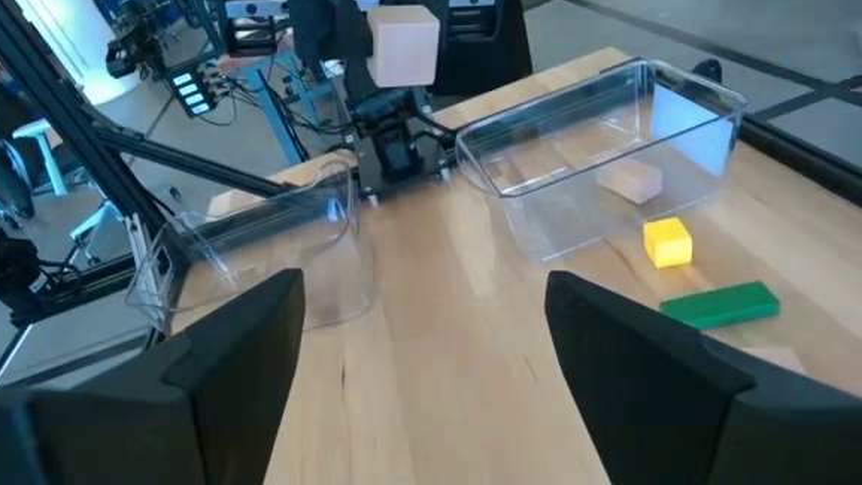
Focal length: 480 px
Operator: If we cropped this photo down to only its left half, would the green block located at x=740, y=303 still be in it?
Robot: no
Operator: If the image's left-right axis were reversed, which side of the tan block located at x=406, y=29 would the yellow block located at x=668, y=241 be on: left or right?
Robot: left
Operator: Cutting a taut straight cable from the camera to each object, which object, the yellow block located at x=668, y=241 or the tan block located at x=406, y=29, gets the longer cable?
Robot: the yellow block
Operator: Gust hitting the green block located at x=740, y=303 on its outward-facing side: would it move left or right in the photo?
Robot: left
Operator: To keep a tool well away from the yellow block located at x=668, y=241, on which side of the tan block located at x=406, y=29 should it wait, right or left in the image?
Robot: left
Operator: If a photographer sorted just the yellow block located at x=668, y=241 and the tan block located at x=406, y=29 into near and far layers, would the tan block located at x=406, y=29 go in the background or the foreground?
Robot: the foreground
